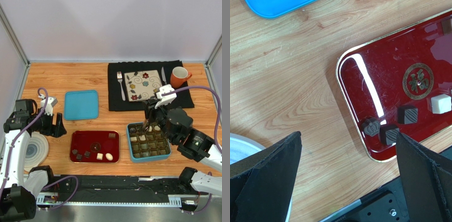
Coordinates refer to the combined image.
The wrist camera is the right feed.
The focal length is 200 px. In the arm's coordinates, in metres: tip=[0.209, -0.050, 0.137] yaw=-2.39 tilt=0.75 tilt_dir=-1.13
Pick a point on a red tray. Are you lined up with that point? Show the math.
Red tray: at (450, 55)
Going straight down, the gripper lands at: (323, 110)
Error right in the image ~ 0.200 m
Error up in the image ~ 0.081 m
Image right, in the arm's axes = (cos(yaw), sin(yaw)) = (cos(-2.39), sin(-2.39)) = (-0.731, -0.683)
Image up, in the arm's axes = (-sin(yaw), cos(yaw)) = (0.683, -0.731)
Move = error right * image right + error up * image up = 0.200 * (-0.731, -0.683) + 0.081 * (0.683, -0.731) = (-0.091, -0.196) m
Goal = tip + move = (0.209, -0.050) + (-0.091, -0.196) = (0.118, -0.246) m
Distance to move = sqrt((-0.091)**2 + (-0.196)**2) = 0.216 m
Lined up (within 0.02 m)? 0.216 >= 0.02, so no
